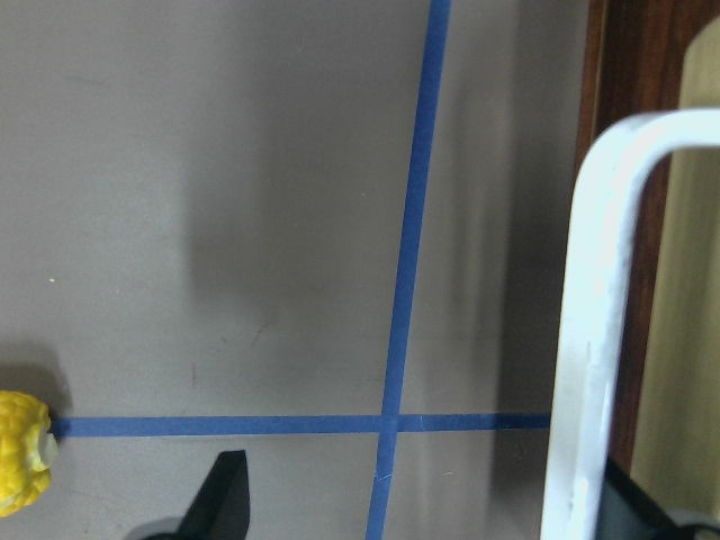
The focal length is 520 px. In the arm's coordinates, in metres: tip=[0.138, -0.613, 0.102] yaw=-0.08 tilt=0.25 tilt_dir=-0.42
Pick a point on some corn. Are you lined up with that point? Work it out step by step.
Corn: pixel (28, 449)
Spot straight below the gripper: (339, 347)
Error right in the image ≈ -0.132 m
Error up in the image ≈ -0.018 m
Image right, in the arm's axes = (cos(yaw), sin(yaw)) = (cos(-0.08), sin(-0.08)) = (0.997, -0.080)
Image up, in the arm's axes = (-sin(yaw), cos(yaw)) = (0.080, 0.997)
Move = error right * image right + error up * image up = -0.132 * (0.997, -0.080) + (-0.018) * (0.080, 0.997) = (-0.133, -0.007) m
Target = tip + move = (0.138, -0.613) + (-0.133, -0.007) = (0.005, -0.620) m
Length of the move = sqrt((-0.133)^2 + (-0.007)^2) = 0.133 m
Lined up (within 0.02 m)? 0.133 >= 0.02, so no
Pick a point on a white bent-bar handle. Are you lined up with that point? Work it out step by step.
White bent-bar handle: pixel (619, 162)
Spot straight below the gripper: (339, 347)
Error right in the image ≈ 0.058 m
Error up in the image ≈ 0.088 m
Image right, in the arm's axes = (cos(yaw), sin(yaw)) = (cos(-0.08), sin(-0.08)) = (0.997, -0.080)
Image up, in the arm's axes = (-sin(yaw), cos(yaw)) = (0.080, 0.997)
Move = error right * image right + error up * image up = 0.058 * (0.997, -0.080) + 0.088 * (0.080, 0.997) = (0.065, 0.083) m
Target = tip + move = (0.138, -0.613) + (0.065, 0.083) = (0.203, -0.530) m
Length of the move = sqrt(0.065^2 + 0.083^2) = 0.105 m
Lined up (within 0.02 m)? 0.105 >= 0.02, so no
